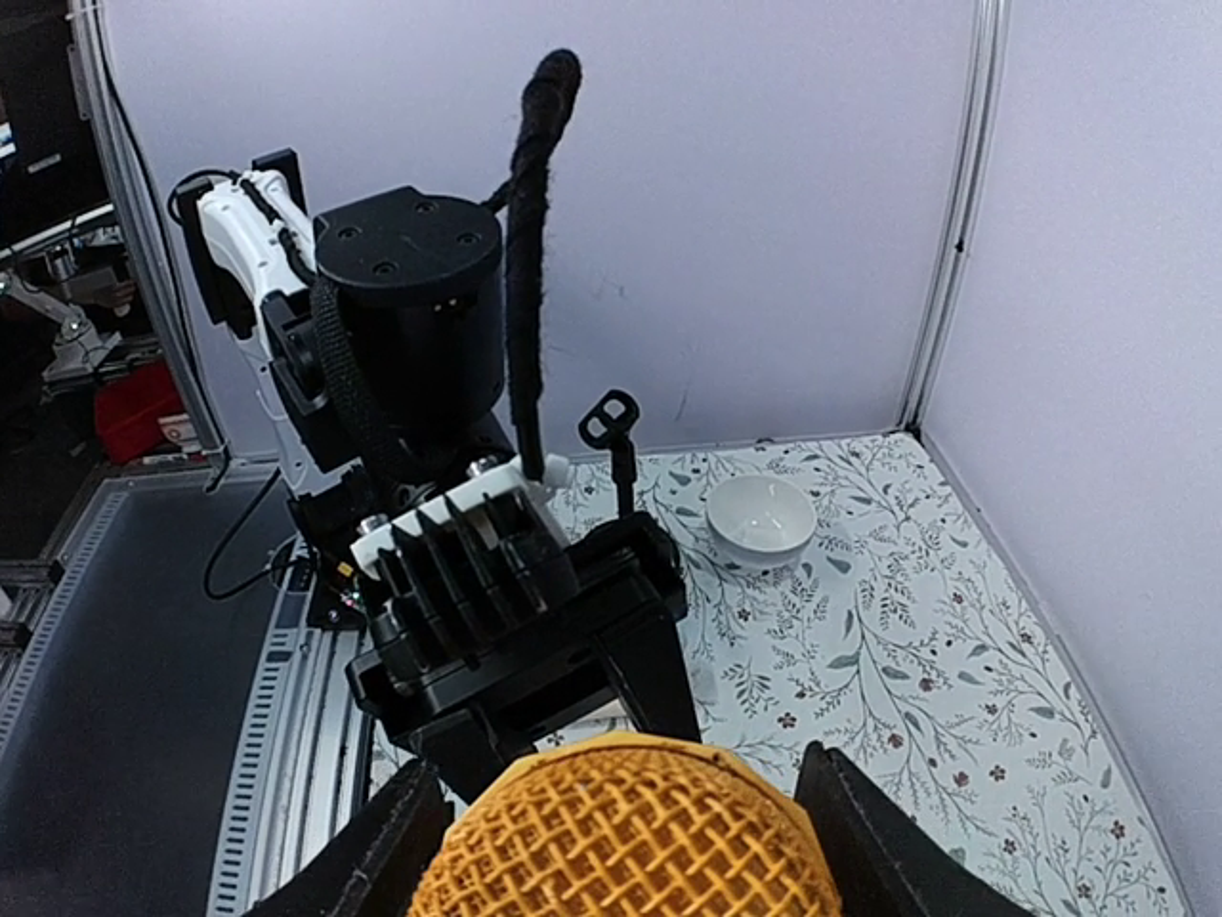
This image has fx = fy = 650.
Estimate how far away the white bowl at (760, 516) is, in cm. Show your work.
Real span ≈ 11.3 cm
Edges: (709, 522), (814, 522)
Span in pixels = 814 - 709 = 105 px
Depth = focal length × real span / span in pixels = 650 × 11.3 / 105 = 70.0 cm
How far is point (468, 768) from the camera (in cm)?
15.5
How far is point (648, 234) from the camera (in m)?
0.731
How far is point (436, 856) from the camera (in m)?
0.086
